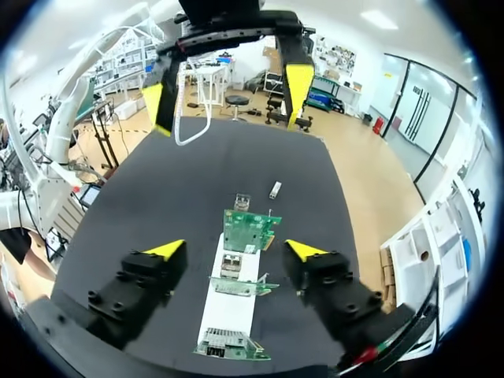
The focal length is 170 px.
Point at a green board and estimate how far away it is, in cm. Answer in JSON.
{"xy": [247, 232], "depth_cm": 21.2}
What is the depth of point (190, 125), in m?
0.596
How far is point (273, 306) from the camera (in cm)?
22.6
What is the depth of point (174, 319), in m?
0.190
